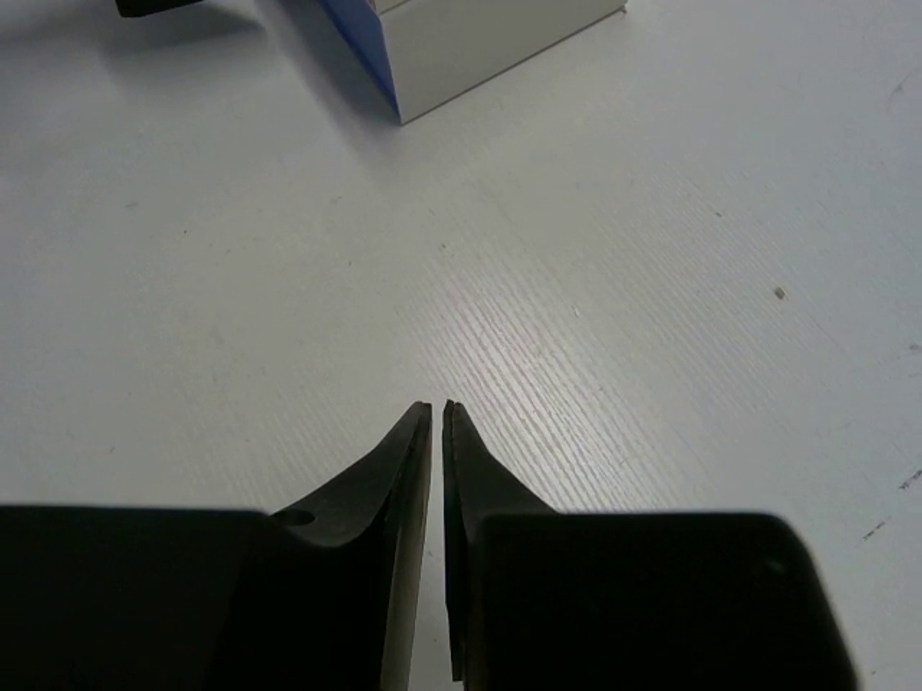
The box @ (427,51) — depth?
Approx. 0.302 m.
Tell me the sideways offset of the box relative to the end effector.
0.014 m to the left.
